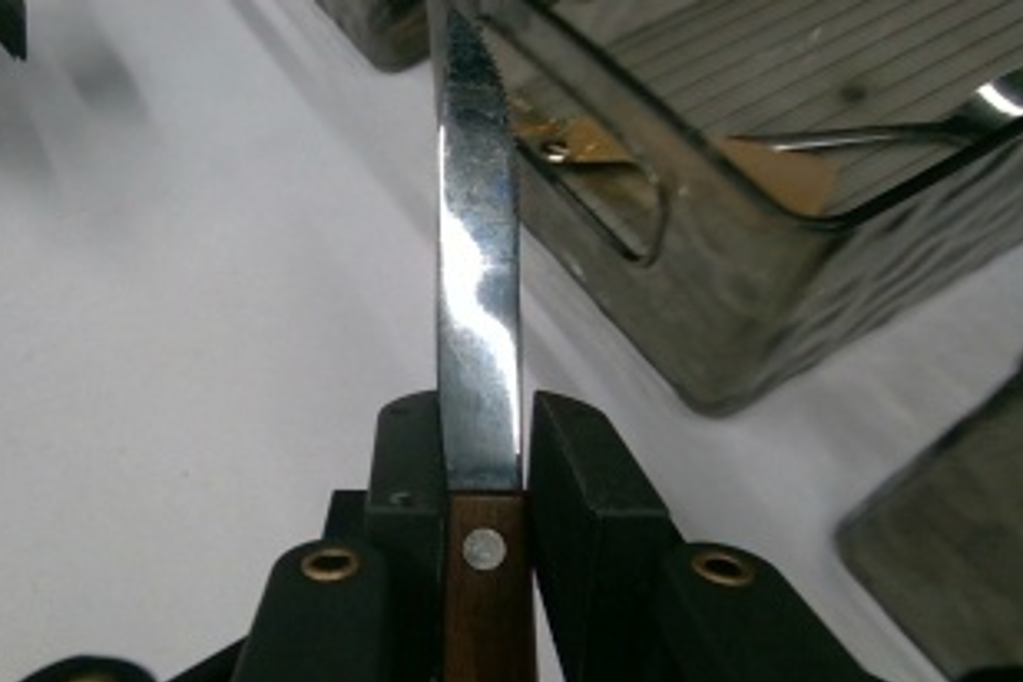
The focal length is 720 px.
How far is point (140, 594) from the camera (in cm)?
18.8
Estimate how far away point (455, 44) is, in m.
0.133
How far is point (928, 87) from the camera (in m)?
0.248
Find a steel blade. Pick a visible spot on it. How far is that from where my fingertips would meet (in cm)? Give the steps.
Where the fingertips would meet: pixel (469, 453), depth ~ 11.2 cm
Steel blade: pixel (478, 266), depth ~ 10.4 cm
Ahead = object depth - fingertip depth = 10.4 - 11.2 = -0.8 cm
Right of the fingertips ~ 0.1 cm
Down from the fingertips ~ -2.8 cm
Total distance = sqrt(ahead**2 + right**2 + down**2) = sqrt((-0.8)**2 + 0.1**2 + (-2.8)**2) = 2.9 cm
